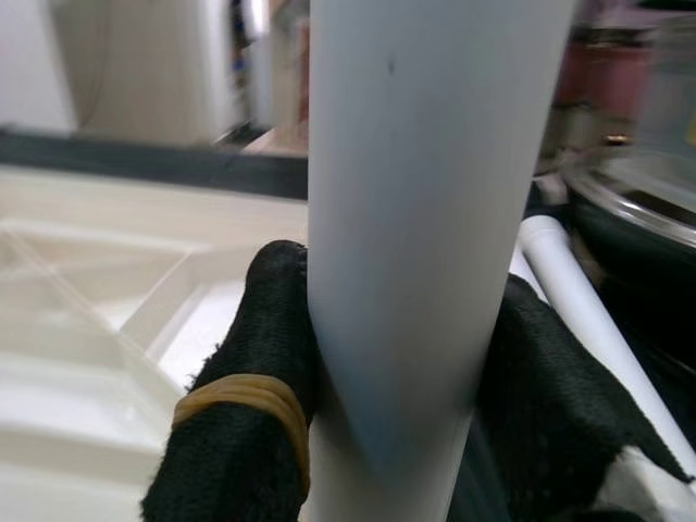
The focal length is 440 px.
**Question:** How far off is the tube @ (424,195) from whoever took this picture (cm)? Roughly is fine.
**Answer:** 6 centimeters

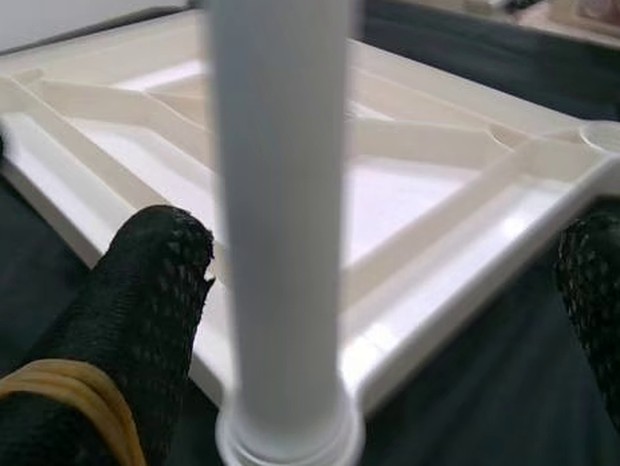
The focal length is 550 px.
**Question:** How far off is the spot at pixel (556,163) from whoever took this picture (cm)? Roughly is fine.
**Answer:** 39 centimeters

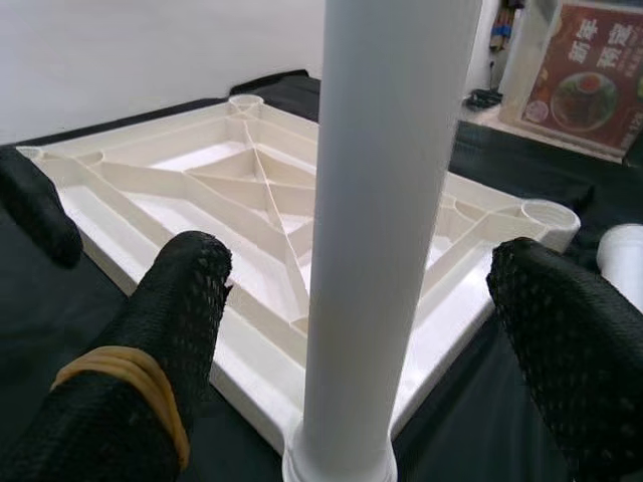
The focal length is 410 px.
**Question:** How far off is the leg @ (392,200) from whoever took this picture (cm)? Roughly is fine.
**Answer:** 10 centimeters

